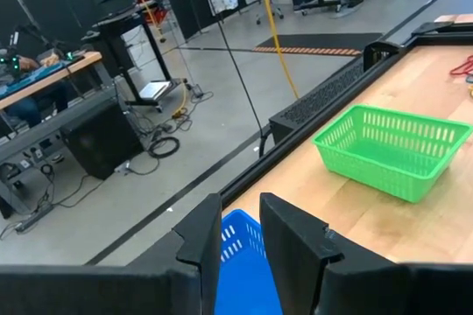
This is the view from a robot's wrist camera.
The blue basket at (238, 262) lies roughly 26.4 centimeters from the fingertips.
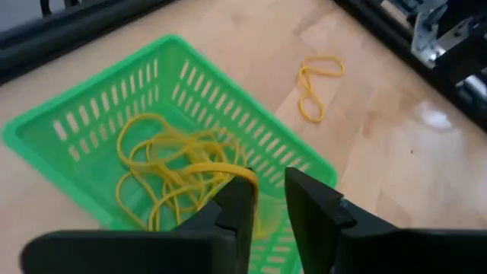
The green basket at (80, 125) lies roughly 10.8 centimeters from the fingertips.
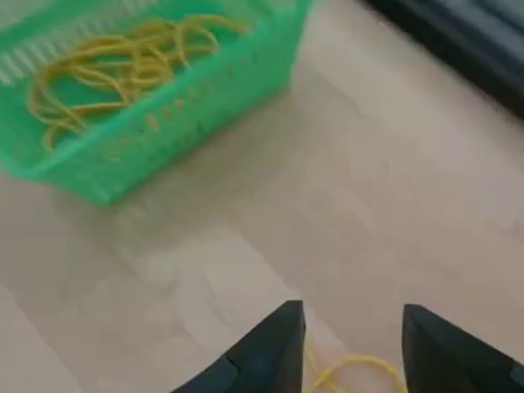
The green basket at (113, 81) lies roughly 19.9 centimeters from the fingertips.
